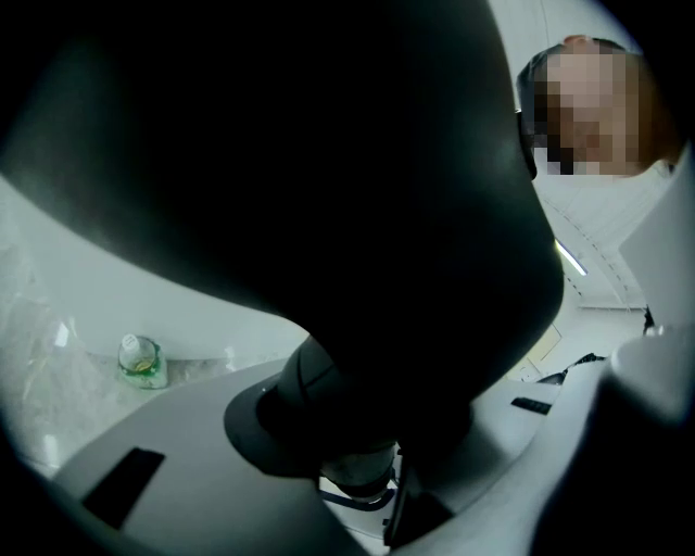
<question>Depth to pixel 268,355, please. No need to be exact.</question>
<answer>53 centimeters.</answer>
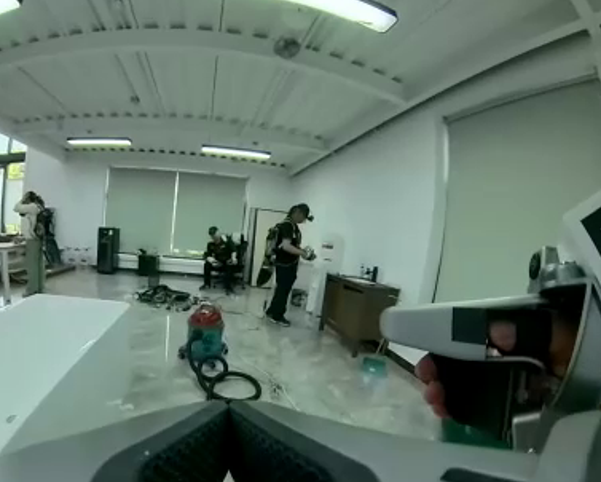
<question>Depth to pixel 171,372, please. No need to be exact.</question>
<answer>149 centimeters.</answer>
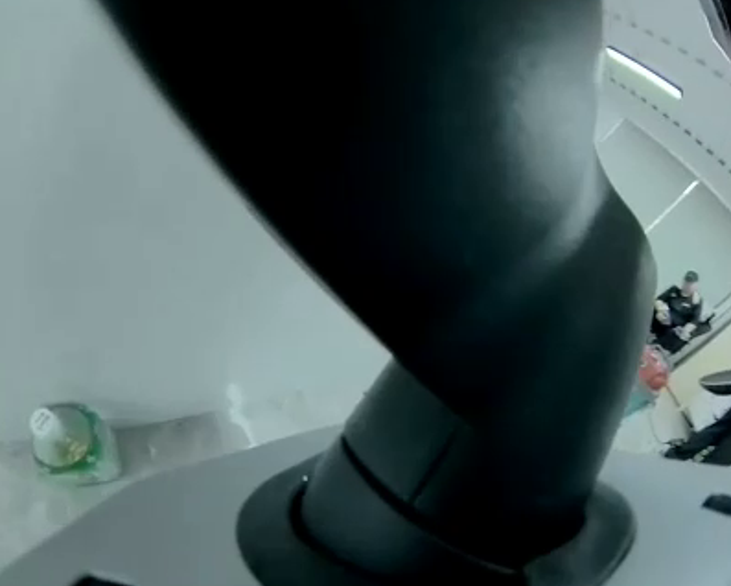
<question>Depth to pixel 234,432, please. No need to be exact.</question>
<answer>50 centimeters.</answer>
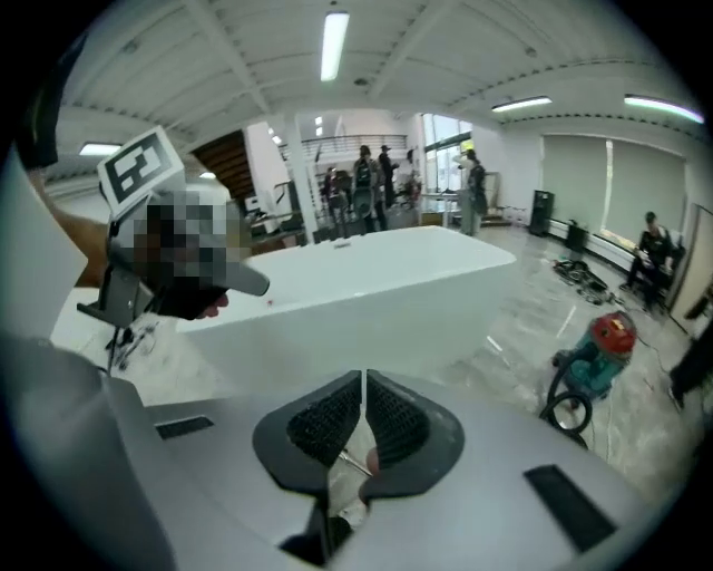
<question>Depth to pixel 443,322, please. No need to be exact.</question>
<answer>67 centimeters.</answer>
